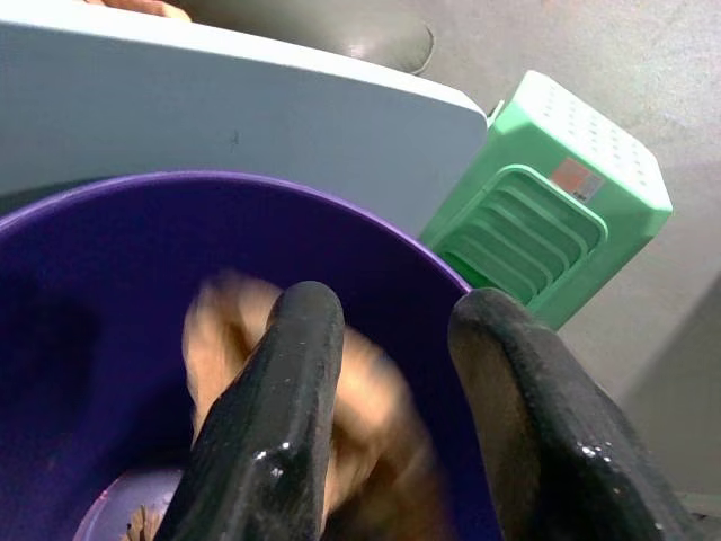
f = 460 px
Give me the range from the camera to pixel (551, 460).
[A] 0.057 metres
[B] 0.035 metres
[A]
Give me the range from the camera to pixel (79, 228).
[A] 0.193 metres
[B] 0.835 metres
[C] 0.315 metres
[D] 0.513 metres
[A]
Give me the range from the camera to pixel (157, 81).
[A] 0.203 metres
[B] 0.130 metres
[A]
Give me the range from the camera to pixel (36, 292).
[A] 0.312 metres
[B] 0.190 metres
[B]
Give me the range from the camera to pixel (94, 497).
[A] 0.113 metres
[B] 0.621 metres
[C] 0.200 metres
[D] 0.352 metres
[D]
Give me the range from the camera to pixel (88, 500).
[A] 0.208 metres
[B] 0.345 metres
[B]
